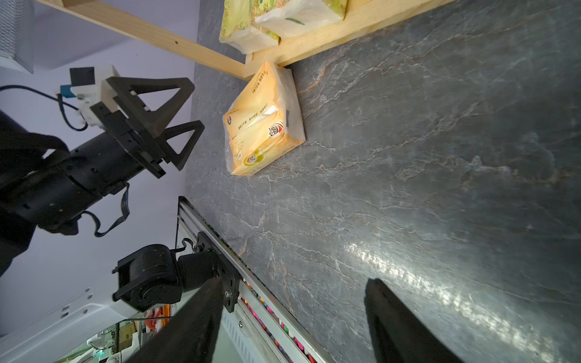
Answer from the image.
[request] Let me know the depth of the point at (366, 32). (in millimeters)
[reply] 165 millimeters
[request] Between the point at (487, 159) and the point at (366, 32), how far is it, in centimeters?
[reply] 12.3 centimeters
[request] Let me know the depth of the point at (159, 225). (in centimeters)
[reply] 61.9 centimeters
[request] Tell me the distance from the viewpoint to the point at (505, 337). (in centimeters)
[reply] 11.7 centimeters
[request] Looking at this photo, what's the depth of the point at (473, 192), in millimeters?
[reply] 129 millimeters
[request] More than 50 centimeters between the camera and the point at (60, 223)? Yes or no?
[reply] no
